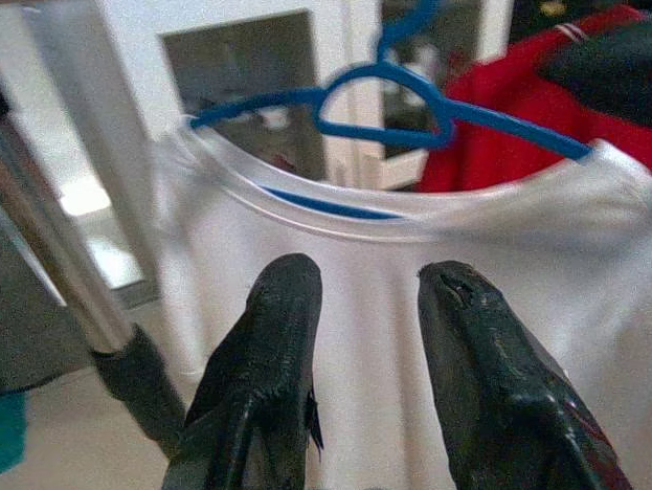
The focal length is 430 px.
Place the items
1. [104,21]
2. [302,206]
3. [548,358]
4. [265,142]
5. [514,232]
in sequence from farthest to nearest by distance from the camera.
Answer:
[265,142] > [104,21] > [302,206] > [514,232] > [548,358]

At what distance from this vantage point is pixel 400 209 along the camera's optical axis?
0.25m

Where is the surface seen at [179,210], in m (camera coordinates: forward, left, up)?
(0.328, 0.112, 0.026)

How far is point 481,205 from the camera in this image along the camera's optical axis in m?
0.23

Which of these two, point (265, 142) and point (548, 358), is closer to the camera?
point (548, 358)

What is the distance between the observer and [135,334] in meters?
0.22

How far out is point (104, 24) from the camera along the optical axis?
1.956 feet

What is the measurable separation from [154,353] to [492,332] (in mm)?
211

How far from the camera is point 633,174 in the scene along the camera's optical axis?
7.47 inches

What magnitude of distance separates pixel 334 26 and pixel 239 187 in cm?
55.9

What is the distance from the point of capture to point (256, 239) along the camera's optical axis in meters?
0.31

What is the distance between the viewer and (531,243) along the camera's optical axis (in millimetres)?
231

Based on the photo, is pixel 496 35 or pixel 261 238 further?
pixel 496 35

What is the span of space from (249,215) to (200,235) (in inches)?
2.20

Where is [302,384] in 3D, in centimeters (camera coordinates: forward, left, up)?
(6.9, 0.4, -2.3)

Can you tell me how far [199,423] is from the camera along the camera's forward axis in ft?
0.20

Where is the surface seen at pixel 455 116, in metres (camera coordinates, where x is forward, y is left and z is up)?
(0.208, -0.064, 0.063)

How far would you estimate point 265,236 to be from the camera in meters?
0.30

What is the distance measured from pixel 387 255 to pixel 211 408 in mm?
220

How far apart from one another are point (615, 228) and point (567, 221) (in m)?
0.02

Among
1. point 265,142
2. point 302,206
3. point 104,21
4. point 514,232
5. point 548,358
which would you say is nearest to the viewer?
point 548,358

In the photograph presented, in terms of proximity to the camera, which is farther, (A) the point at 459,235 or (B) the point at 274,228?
(B) the point at 274,228

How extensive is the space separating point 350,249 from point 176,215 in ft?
0.47
